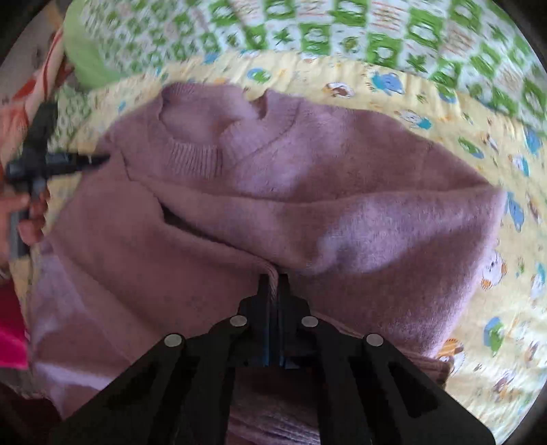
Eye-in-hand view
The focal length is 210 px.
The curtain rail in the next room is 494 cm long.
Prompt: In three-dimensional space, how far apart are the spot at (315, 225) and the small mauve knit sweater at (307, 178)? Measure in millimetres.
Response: 33

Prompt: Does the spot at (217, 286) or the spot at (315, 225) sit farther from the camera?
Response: spot at (217, 286)

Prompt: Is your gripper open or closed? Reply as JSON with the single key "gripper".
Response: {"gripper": "closed"}

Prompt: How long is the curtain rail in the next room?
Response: The curtain rail in the next room is 494 cm long.

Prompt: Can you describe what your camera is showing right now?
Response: A mauve garment lies crumpled on a pale yellow cloth with a colourful print, with a green and white patterned fabric behind it, black gripper fingers in front, and a hand holding a dark device at the left edge.

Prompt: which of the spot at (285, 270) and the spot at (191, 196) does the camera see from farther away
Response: spot at (191, 196)

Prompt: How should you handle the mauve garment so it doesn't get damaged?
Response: Pinch a fold of the fabric gently and lift it slowly, without tugging or stretching it.

